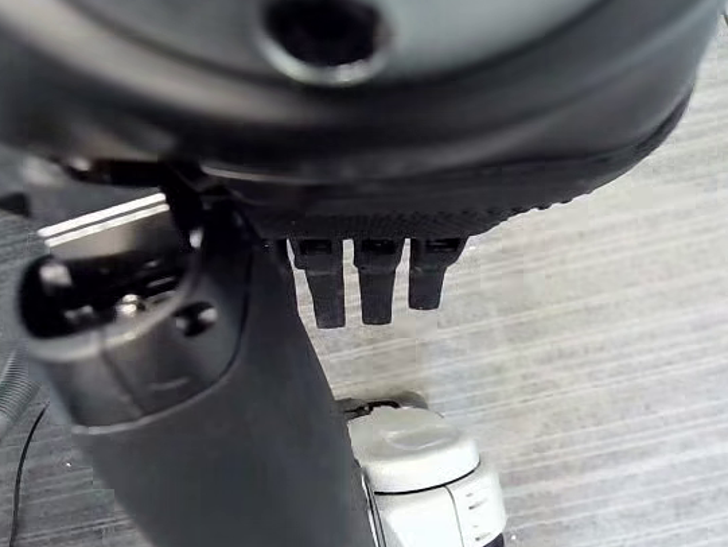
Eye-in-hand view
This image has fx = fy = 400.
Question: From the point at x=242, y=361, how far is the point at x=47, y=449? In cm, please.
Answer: 82.1 centimeters

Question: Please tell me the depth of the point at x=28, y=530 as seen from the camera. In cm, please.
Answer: 64.8 centimeters

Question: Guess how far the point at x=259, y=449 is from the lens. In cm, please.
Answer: 7.1 centimeters

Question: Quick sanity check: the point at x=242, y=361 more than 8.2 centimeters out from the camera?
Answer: No

